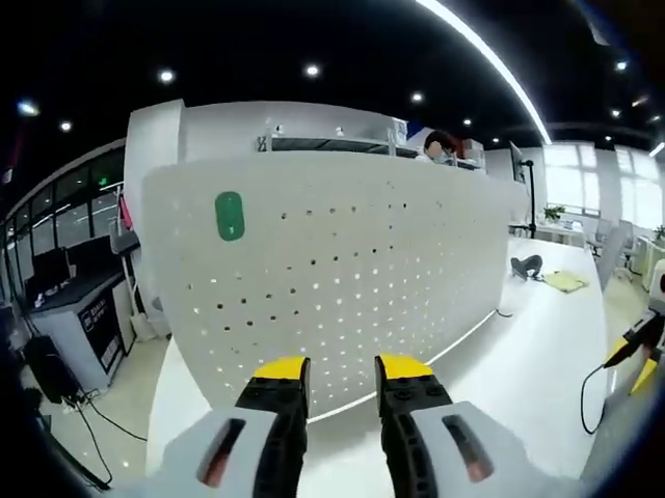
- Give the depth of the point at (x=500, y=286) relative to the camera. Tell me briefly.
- The point at (x=500, y=286) sits 49.2 centimeters from the camera.
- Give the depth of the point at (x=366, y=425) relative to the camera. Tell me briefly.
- The point at (x=366, y=425) sits 25.5 centimeters from the camera.
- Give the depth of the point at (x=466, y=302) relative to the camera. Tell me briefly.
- The point at (x=466, y=302) sits 39.4 centimeters from the camera.
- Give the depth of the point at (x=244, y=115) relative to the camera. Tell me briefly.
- The point at (x=244, y=115) sits 213.9 centimeters from the camera.
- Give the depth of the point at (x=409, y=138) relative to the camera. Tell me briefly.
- The point at (x=409, y=138) sits 341.5 centimeters from the camera.
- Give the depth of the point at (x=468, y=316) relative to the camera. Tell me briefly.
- The point at (x=468, y=316) sits 41.6 centimeters from the camera.
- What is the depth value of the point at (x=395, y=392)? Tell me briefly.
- In camera coordinates, the point at (x=395, y=392) has a depth of 6.5 centimeters.
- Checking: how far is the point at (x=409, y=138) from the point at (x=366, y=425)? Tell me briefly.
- The distance from the point at (x=409, y=138) to the point at (x=366, y=425) is 413.1 centimeters.
